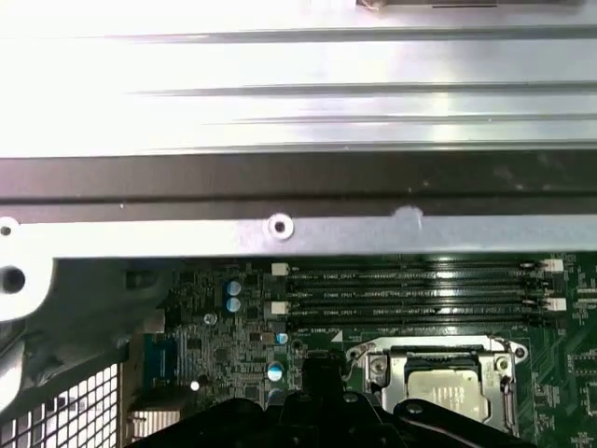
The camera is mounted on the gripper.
Query: At what distance from the camera does the spot at (x=223, y=419) appear?
Result: 3.9 in
Query: the cpu at pixel (x=448, y=388) vs the spot at (x=250, y=124), which is further away
Result: the spot at (x=250, y=124)
Query: Which one is deeper in the image, the spot at (x=156, y=245) or the spot at (x=508, y=89)?
Result: the spot at (x=508, y=89)
Query: Need depth of the spot at (x=180, y=430) from the camera.
Result: 3.7 in
Query: How far away does the spot at (x=491, y=64) sit from the point where this was shot?
Result: 9.6 in
Query: How far back from the lens is the spot at (x=242, y=206)?
Result: 2.6 in
